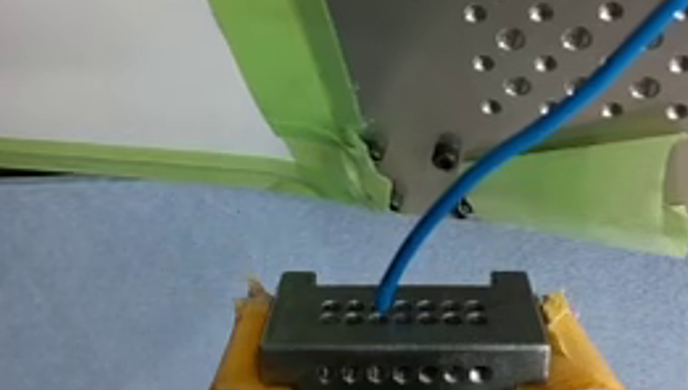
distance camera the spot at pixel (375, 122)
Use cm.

30.4 cm

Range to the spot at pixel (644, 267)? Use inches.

14.9 in

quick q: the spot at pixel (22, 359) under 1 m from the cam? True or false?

True

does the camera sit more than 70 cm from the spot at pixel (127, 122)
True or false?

False

